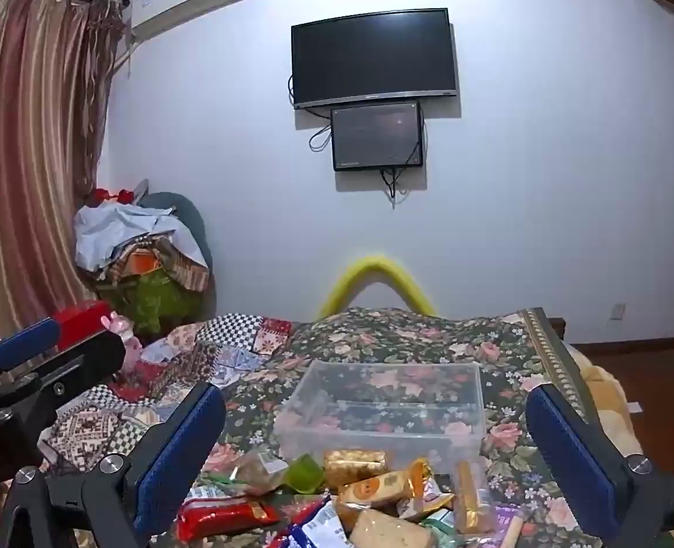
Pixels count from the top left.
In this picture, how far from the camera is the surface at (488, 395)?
About 521 mm.
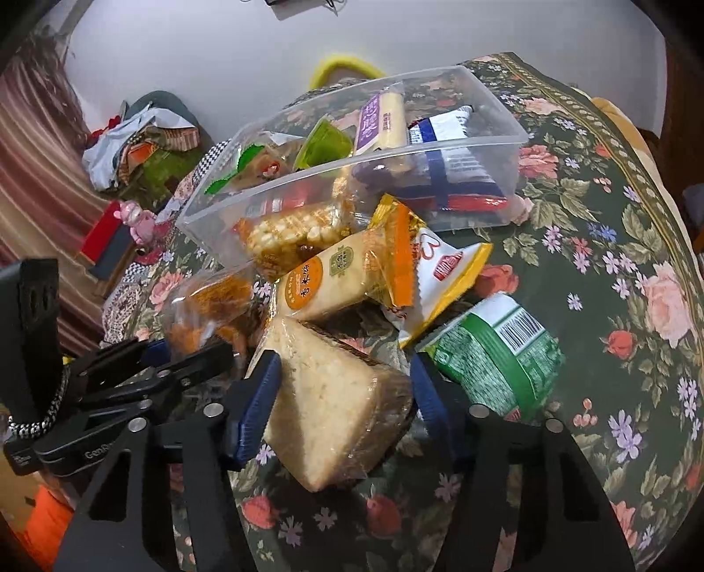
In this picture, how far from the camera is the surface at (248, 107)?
About 1187 mm.
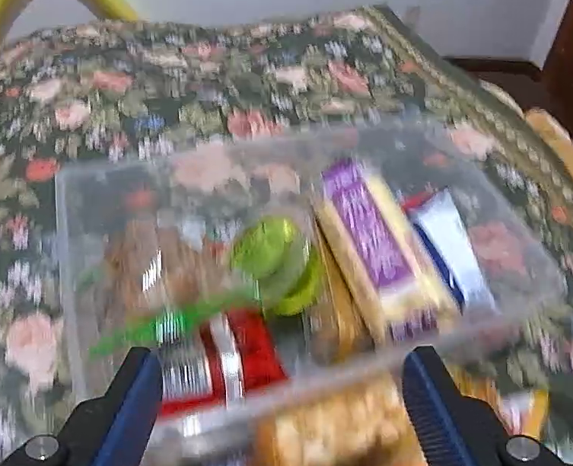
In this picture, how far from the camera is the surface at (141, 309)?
About 196 mm.
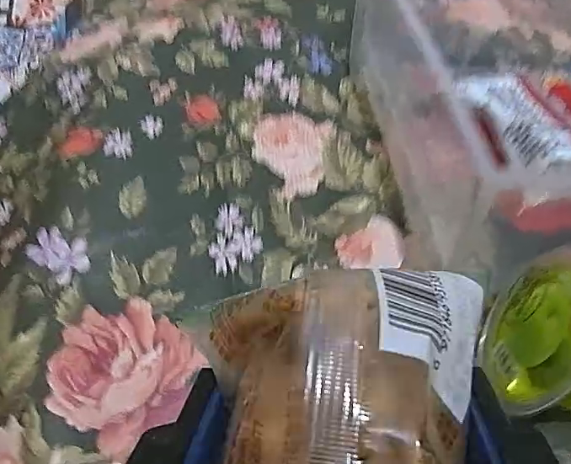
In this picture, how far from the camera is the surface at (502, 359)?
About 161 mm.
